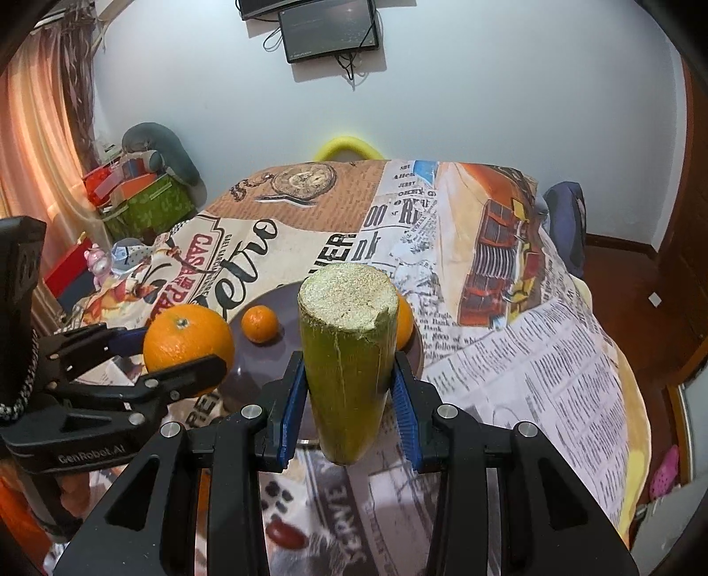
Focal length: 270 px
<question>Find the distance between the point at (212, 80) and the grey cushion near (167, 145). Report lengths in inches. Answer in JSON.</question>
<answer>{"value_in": 17.0}</answer>
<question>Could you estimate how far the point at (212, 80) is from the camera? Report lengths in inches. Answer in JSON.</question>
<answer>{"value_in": 37.4}</answer>
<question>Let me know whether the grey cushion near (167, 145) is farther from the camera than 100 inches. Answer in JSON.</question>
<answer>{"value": false}</answer>
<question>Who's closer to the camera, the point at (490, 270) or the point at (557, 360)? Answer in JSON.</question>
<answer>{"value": "point at (557, 360)"}</answer>
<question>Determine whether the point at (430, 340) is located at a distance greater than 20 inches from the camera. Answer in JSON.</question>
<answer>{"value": false}</answer>
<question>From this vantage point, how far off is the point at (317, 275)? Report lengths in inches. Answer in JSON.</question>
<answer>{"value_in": 3.8}</answer>
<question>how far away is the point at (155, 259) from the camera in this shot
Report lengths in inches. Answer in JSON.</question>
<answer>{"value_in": 14.6}</answer>
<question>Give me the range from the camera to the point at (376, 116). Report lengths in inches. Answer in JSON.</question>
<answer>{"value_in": 40.4}</answer>
